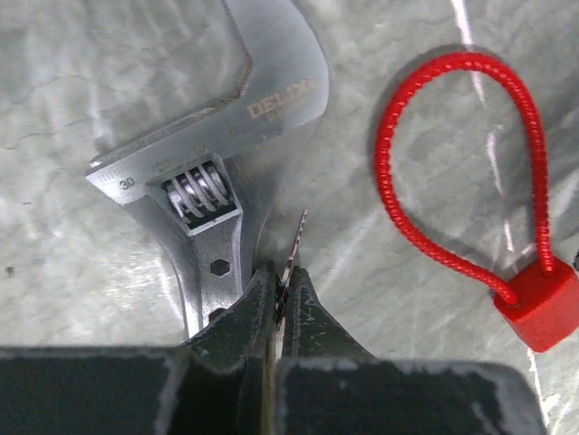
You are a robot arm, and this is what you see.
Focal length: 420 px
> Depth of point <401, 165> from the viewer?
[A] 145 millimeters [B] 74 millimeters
[A] 145 millimeters
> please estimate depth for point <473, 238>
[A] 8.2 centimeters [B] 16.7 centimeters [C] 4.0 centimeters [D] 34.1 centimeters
[B] 16.7 centimeters
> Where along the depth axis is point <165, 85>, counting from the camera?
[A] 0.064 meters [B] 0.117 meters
[B] 0.117 meters
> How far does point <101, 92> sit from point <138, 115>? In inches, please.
0.4 inches
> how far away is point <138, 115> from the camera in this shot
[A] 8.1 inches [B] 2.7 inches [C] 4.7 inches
[C] 4.7 inches
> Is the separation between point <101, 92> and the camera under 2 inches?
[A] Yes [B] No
[B] No
